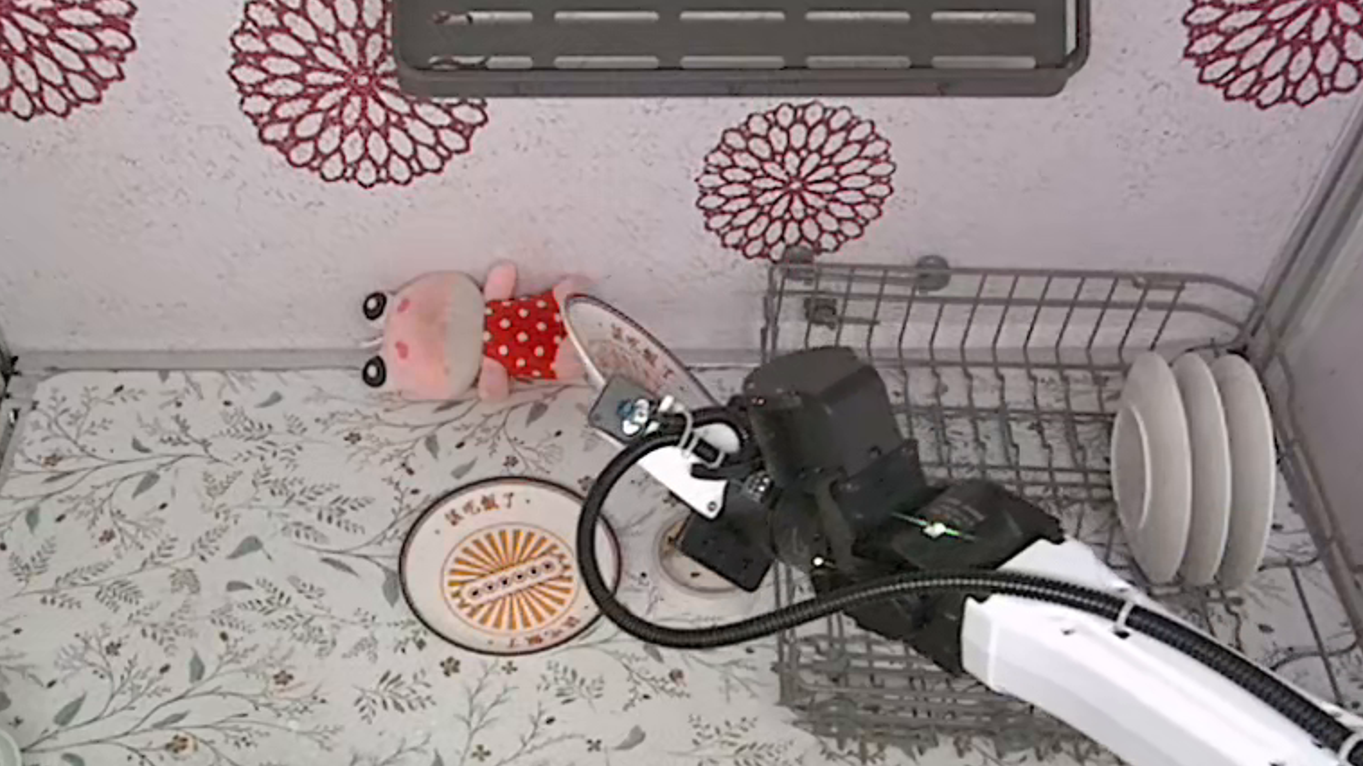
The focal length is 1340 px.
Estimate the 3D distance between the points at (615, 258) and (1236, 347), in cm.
55.8
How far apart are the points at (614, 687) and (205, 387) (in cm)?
48.0
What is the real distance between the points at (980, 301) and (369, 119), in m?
0.563
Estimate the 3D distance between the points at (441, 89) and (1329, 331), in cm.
81.8
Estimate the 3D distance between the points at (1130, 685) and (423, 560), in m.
0.645
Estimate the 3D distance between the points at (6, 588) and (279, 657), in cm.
23.8
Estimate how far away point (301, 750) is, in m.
0.987
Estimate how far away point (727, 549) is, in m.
0.759
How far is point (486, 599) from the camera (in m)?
1.059
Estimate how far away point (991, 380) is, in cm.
122.3
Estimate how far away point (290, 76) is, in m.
1.058
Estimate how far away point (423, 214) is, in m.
1.160
